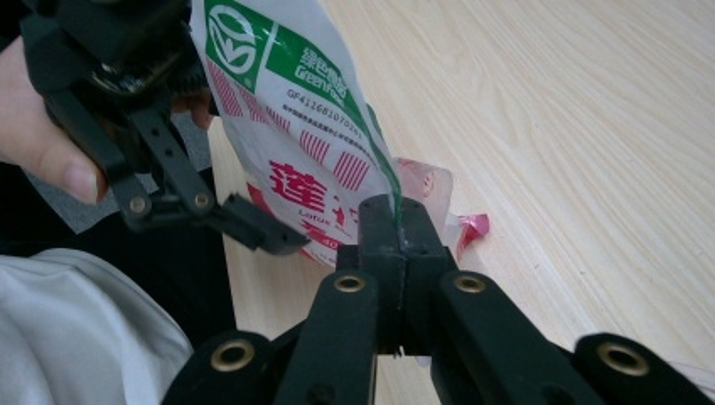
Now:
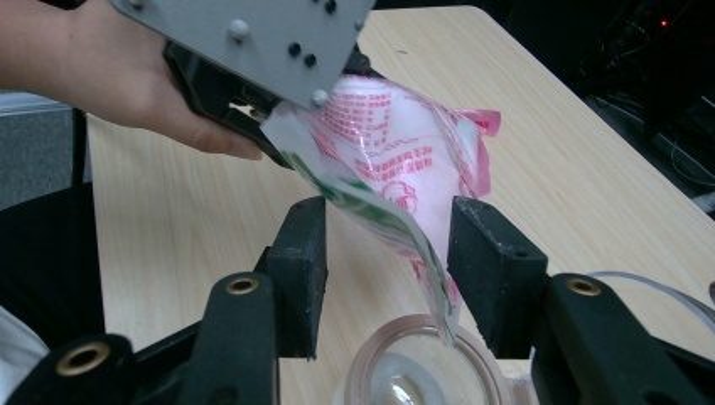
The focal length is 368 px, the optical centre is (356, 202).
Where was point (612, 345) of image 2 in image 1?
on the gripper
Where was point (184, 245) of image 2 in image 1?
hidden
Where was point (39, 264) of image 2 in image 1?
[172, 252]
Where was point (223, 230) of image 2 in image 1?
hidden
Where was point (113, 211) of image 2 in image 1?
hidden
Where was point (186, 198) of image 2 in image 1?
hidden
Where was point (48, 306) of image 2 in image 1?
[182, 294]
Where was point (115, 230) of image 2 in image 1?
hidden
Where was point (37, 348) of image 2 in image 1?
[177, 338]
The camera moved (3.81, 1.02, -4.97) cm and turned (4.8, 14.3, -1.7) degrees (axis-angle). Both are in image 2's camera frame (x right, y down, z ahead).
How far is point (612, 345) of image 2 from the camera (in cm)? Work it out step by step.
In image 1: it moves with the camera, so can't triangulate
Depth ≈ 5.4 cm
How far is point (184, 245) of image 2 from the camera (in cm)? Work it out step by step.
In image 1: hidden, so can't triangulate
Depth ≈ 29.0 cm
